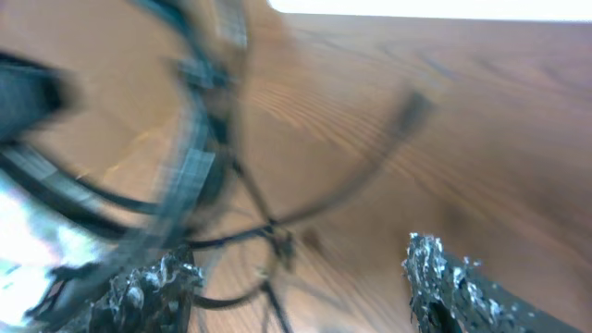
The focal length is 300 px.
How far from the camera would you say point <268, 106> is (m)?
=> Approx. 0.69 metres.
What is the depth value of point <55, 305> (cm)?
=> Approx. 35 centimetres.
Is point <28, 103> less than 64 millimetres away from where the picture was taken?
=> No.
